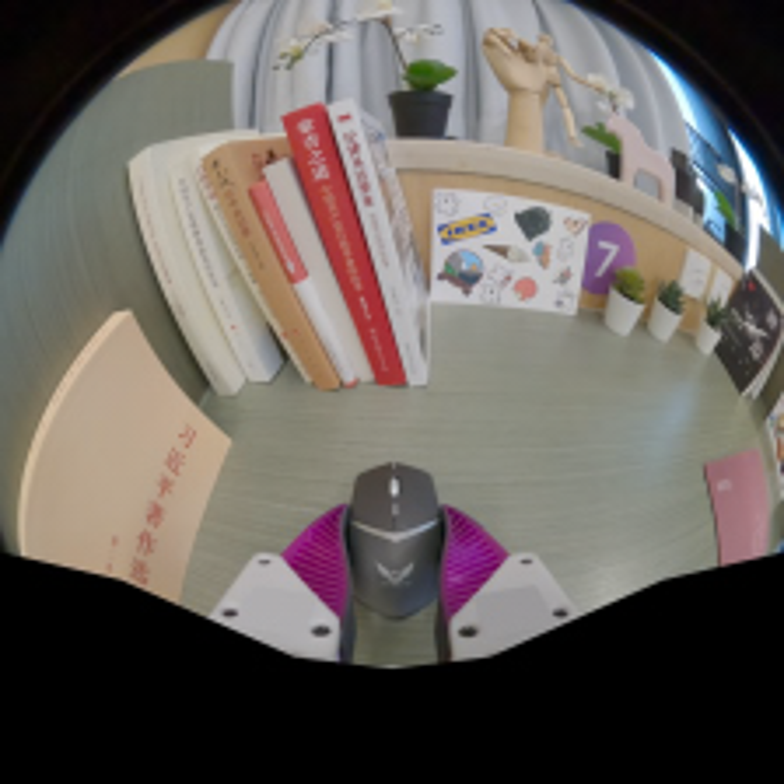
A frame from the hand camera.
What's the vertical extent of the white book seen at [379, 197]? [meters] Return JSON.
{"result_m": 0.218}
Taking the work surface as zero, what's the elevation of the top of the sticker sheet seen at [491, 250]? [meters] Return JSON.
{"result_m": 0.138}
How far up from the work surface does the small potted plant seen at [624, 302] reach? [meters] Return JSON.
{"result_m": 0.087}
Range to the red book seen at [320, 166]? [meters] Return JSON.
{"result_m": 0.148}
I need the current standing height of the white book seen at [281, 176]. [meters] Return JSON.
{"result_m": 0.199}
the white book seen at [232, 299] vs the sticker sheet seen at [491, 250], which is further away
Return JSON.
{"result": "sticker sheet"}
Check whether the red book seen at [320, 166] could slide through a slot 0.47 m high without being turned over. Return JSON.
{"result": true}
